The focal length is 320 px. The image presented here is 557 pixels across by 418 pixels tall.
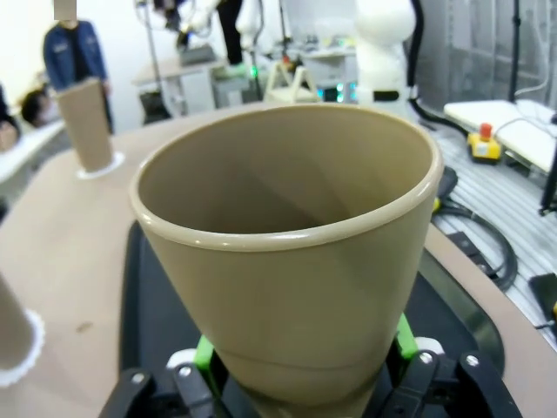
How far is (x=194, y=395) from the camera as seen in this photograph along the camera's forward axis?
0.271 feet

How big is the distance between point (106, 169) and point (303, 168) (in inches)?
19.81

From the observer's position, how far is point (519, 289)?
1.266ft

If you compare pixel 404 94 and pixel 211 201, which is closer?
pixel 211 201

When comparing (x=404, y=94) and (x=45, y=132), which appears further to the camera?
(x=45, y=132)

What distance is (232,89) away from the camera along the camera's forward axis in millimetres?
1903

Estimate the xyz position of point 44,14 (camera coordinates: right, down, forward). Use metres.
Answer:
(-2.717, -2.320, 2.387)

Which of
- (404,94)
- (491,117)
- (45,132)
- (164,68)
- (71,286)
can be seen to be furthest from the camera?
(164,68)

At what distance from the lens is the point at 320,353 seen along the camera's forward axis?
0.075 m

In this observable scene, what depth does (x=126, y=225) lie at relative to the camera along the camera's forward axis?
1.167ft

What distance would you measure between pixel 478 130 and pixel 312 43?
1776 mm

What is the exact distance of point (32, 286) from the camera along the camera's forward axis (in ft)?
0.892

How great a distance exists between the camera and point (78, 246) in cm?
32.7

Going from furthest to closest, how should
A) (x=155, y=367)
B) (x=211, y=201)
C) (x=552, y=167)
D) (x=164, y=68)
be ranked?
(x=164, y=68) → (x=552, y=167) → (x=155, y=367) → (x=211, y=201)

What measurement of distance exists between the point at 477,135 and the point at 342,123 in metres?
0.817

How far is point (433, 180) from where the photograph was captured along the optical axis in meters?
0.065

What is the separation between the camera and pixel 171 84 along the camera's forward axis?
1.638 m

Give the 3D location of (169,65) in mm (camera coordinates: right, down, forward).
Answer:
(-701, -949, 1793)

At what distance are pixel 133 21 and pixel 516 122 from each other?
273.0cm

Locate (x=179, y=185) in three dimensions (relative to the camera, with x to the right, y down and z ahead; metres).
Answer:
(-0.031, -0.009, 0.096)

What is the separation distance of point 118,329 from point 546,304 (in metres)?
0.537

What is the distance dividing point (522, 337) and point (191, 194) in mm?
254
